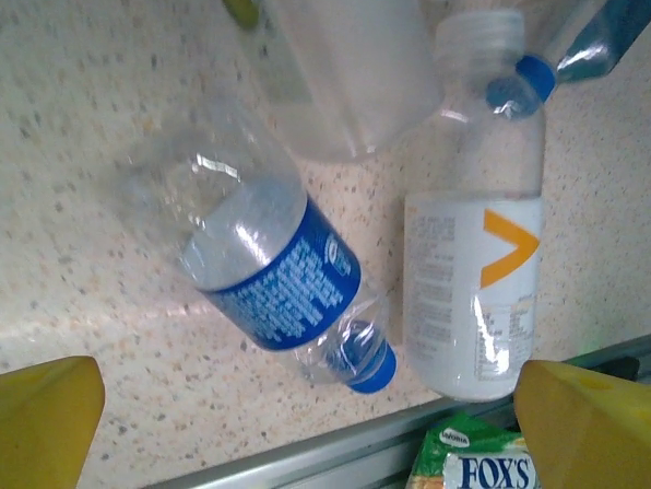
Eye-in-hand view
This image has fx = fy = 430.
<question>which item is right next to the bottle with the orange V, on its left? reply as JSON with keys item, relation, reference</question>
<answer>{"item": "clear bottle with blue label", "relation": "next to", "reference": "bottle with orange V"}</answer>
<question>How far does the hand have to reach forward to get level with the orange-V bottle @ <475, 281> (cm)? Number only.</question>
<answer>9.6</answer>
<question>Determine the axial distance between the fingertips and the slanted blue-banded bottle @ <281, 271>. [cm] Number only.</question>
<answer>5.0</answer>
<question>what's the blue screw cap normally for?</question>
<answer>sealing the bottle</answer>
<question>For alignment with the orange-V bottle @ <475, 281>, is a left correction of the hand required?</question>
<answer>No.</answer>
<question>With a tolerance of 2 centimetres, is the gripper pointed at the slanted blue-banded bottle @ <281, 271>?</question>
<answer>Yes.</answer>
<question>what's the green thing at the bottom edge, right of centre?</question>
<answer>a FOX'S packet</answer>
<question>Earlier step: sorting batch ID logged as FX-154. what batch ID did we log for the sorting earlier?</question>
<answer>The sorting batch ID was FX-154.</answer>
